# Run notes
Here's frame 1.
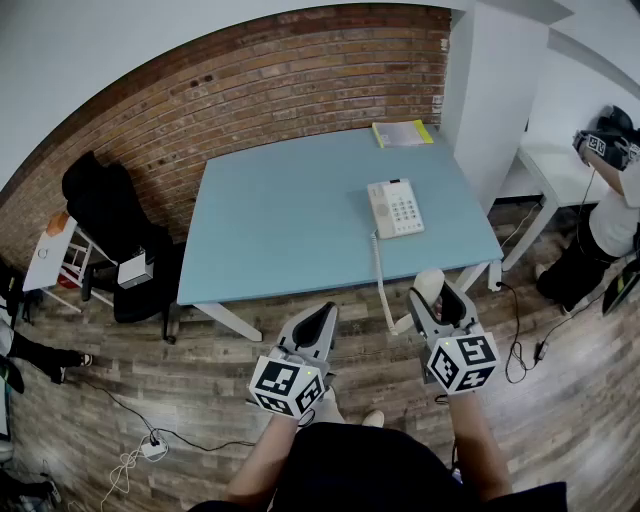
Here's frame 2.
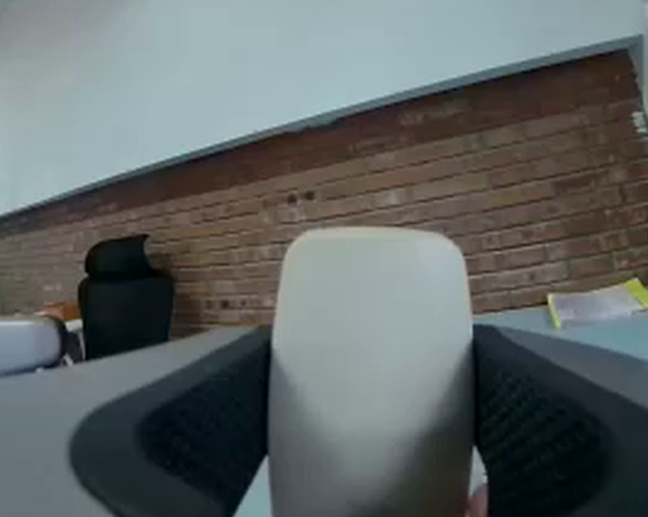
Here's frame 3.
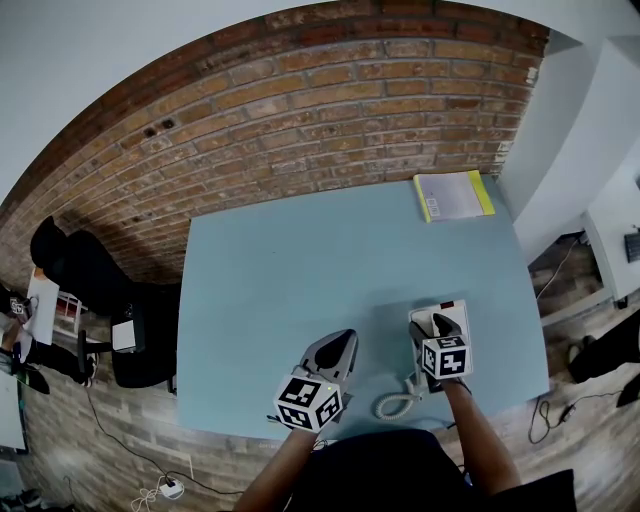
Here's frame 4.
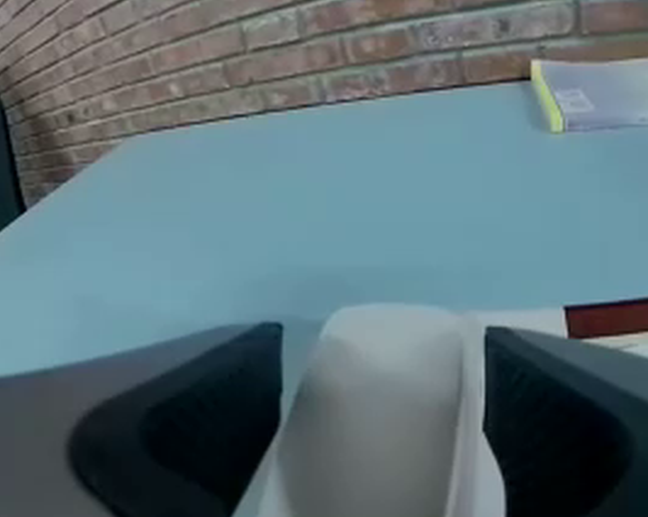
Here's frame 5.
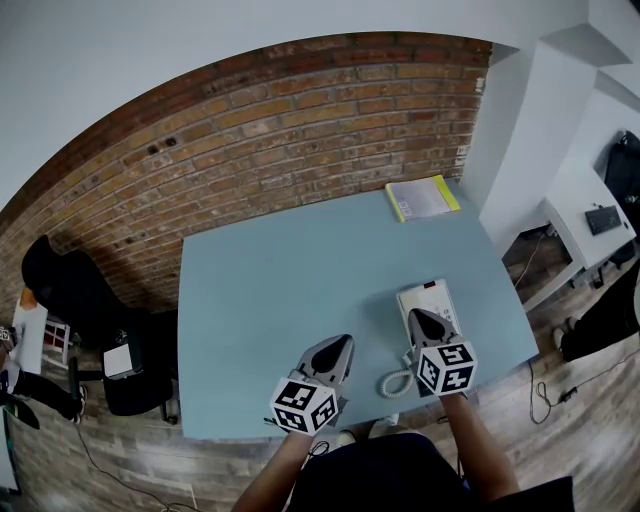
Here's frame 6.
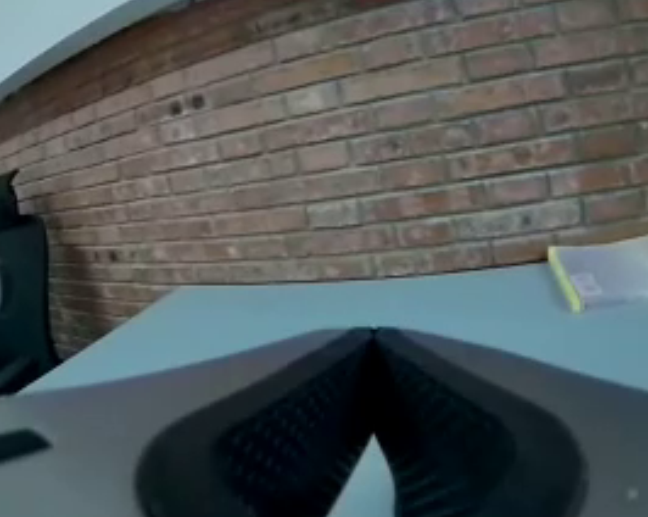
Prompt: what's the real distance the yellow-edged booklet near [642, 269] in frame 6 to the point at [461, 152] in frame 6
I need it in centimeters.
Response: About 36.6 cm, straight-line.

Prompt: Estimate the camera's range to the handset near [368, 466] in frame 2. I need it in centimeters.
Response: 9.1 cm or so.

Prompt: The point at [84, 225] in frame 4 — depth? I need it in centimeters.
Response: Looks like 51.1 cm.

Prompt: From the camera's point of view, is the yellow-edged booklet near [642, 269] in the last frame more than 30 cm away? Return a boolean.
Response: true

